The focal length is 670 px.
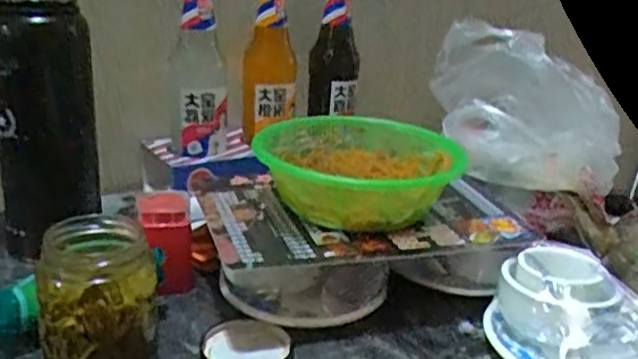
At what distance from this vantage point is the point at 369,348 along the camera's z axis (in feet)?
1.681

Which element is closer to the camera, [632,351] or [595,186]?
[632,351]

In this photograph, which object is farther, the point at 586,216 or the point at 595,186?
the point at 595,186

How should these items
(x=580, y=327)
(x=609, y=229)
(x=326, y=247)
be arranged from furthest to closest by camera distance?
(x=609, y=229), (x=326, y=247), (x=580, y=327)

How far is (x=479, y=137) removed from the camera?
0.707 metres

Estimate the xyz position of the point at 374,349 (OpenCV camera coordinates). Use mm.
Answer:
(43, 131, 515)

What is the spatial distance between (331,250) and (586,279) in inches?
7.66

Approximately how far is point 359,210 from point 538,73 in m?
0.240

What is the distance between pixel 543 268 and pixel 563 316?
51mm

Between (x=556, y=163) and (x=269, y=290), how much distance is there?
0.337 metres

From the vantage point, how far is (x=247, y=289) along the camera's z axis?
1.687 ft

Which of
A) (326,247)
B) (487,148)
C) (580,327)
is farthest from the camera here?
(487,148)

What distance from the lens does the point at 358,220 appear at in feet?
1.758

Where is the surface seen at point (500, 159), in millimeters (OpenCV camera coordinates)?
(183, -21, 678)

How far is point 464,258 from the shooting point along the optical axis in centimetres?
56.3

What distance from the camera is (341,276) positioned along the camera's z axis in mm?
540

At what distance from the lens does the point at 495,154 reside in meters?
0.677

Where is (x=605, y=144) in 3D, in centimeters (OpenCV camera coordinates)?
(28.8, -3.5, 67.5)

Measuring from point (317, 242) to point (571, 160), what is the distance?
1.008 ft

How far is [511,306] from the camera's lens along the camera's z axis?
538 millimetres

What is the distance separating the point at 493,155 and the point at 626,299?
0.702ft

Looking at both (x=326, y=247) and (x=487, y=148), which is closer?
(x=326, y=247)

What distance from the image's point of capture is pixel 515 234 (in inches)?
22.35
